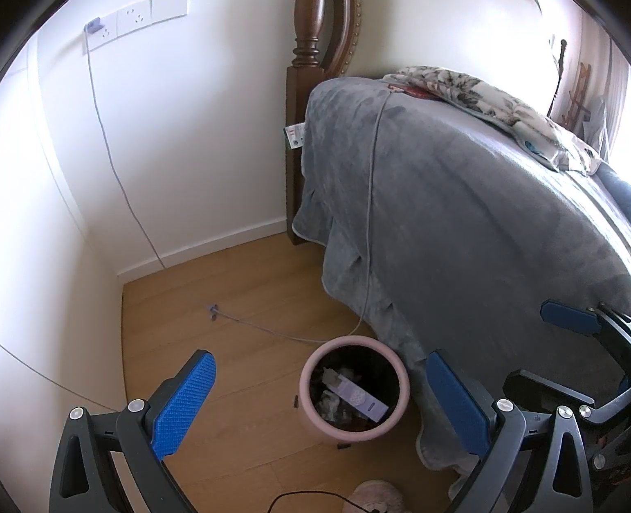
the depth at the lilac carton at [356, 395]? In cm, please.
about 38.9 cm
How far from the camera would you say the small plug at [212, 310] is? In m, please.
about 0.664 m
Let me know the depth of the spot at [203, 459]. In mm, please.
about 385 mm
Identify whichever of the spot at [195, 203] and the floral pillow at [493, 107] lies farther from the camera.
the spot at [195, 203]
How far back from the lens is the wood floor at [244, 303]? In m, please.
about 0.687 m
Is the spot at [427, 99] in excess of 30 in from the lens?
no
